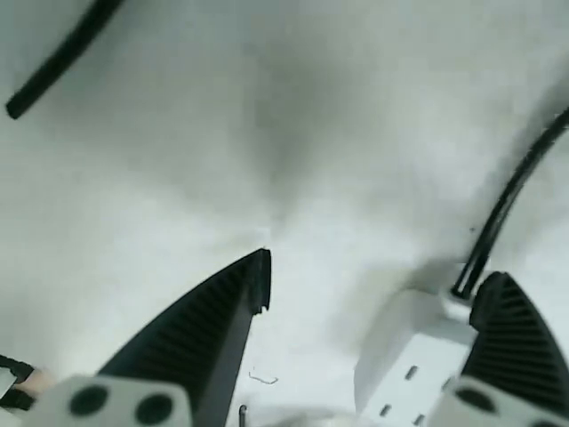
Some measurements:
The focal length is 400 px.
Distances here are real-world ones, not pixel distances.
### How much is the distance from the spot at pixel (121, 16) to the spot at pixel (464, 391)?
About 12.0 cm

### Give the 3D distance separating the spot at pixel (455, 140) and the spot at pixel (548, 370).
About 5.9 cm

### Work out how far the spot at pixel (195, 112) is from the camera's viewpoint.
About 11.7 cm

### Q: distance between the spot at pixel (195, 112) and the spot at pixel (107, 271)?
About 8.3 cm

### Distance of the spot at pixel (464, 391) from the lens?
About 7.6 cm

